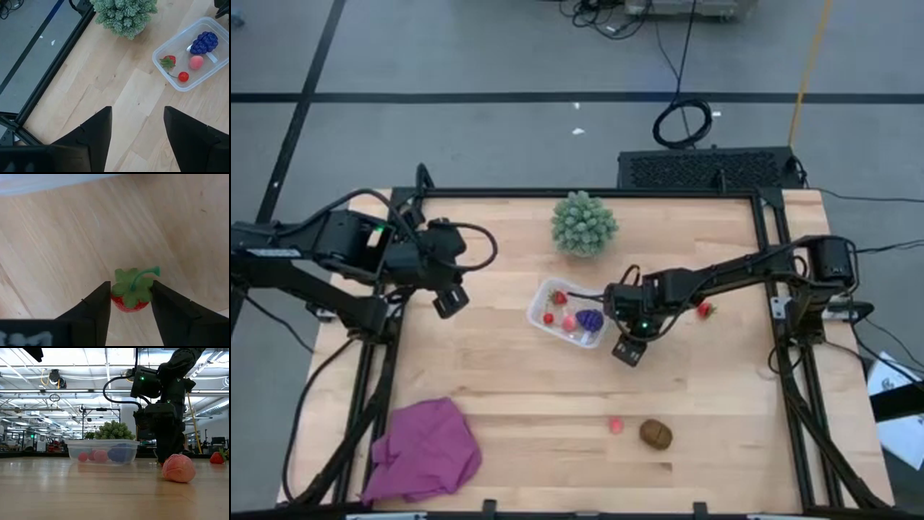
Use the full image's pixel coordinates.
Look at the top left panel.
In the real world, how wide is the peach-coloured ball seen at [196, 62]? Use a full sentence.
The width across the peach-coloured ball seen at [196, 62] works out to 31 mm.
Find the real distance, not the image one, between the peach-coloured ball seen at [196, 62] and the strawberry seen at [168, 61]. Use a full sentence.
The strawberry seen at [168, 61] lies at a distance from the peach-coloured ball seen at [196, 62] of about 65 mm.
How far away does the peach-coloured ball seen at [196, 62] sit from the point where this was shot? Use a full sentence.
From the lens, the peach-coloured ball seen at [196, 62] is about 365 mm away.
